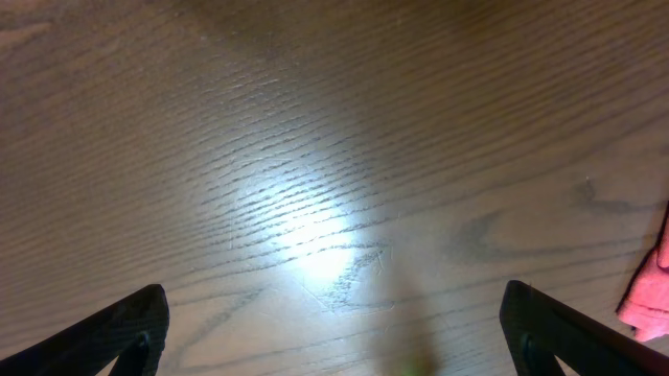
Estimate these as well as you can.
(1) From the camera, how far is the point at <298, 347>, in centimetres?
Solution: I'd say 25 centimetres.
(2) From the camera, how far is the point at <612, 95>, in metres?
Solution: 0.18 metres.
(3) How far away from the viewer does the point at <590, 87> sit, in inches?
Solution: Roughly 7 inches.
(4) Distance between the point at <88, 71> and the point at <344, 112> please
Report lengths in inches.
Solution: About 5 inches.
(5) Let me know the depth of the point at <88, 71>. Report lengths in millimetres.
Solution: Depth: 166 millimetres.
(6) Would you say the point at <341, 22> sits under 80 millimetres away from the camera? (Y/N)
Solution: N.
